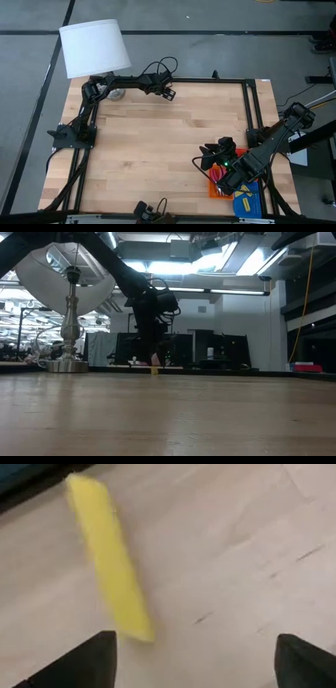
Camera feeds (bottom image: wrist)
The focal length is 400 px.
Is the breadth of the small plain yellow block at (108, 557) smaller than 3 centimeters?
Yes
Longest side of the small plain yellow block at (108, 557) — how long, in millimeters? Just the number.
63
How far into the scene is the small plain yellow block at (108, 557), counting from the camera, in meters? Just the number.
0.141
